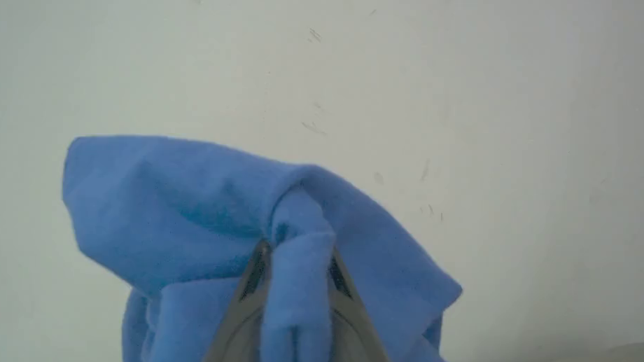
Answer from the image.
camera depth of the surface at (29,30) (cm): 32.7
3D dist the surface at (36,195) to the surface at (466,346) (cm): 63.9
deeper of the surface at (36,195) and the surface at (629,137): surface at (629,137)
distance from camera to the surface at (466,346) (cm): 55.4
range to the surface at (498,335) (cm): 55.8
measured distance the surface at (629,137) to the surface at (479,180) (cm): 22.9
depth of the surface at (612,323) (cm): 60.4
